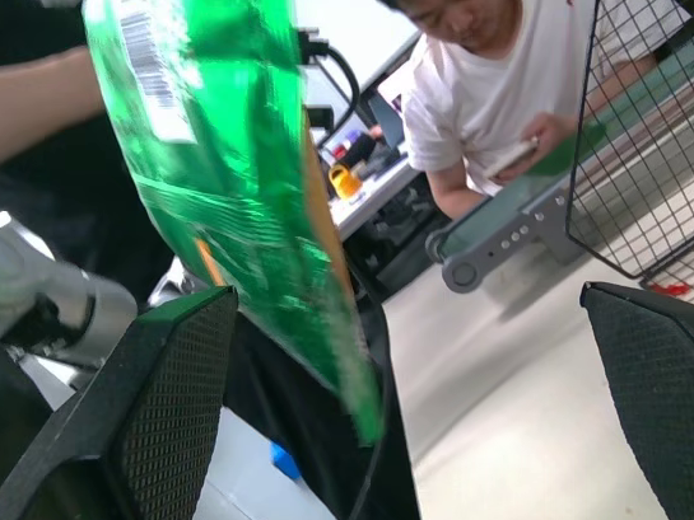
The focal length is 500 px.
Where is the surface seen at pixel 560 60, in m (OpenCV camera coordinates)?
(0.375, -0.351, 0.865)

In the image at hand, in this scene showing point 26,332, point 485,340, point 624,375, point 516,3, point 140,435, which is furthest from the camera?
point 516,3

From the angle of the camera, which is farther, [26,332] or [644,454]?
[26,332]

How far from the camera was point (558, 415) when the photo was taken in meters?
0.34

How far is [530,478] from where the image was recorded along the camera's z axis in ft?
1.01

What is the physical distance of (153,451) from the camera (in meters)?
0.07

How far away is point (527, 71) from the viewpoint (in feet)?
2.84

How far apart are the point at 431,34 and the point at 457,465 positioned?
2.310ft

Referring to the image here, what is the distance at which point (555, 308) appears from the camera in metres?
0.43

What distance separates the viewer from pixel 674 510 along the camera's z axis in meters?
0.07

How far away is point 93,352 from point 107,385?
1.085ft

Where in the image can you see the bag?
(219,158)

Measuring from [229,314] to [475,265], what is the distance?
396mm

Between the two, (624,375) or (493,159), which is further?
(493,159)

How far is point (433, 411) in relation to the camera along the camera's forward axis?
0.44m

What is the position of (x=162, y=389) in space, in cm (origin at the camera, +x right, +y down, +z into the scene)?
(-2.5, 1.8, 6.8)

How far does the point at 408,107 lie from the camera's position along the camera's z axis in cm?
93.2

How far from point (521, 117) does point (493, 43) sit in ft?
0.45
